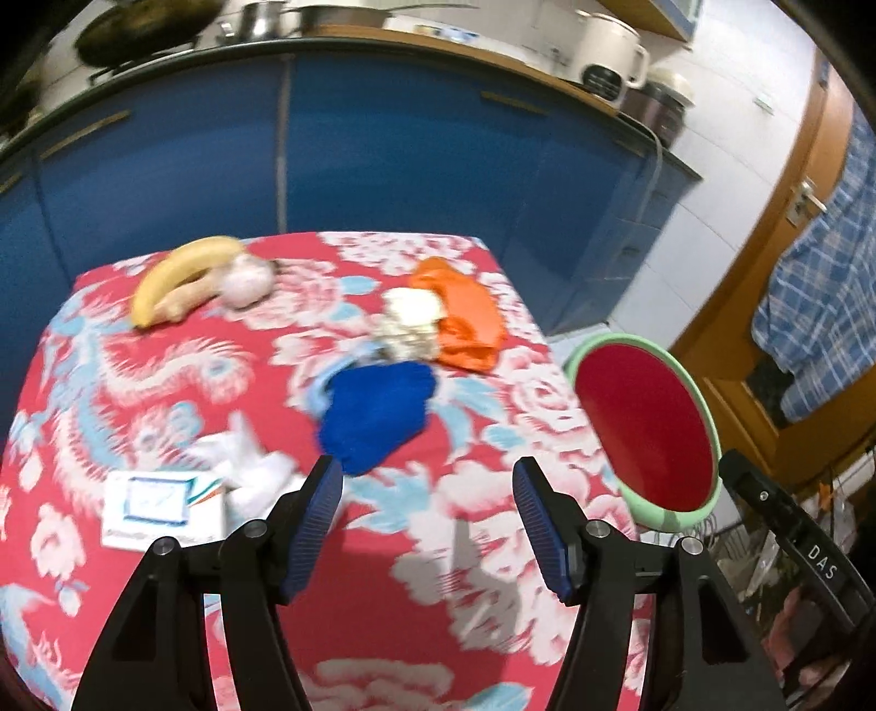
If you had to point to where the banana isn't, would you point left or right of centre?

Right

Which direction, left or right, would you tug the banana to get it farther from the middle of the image?

Left

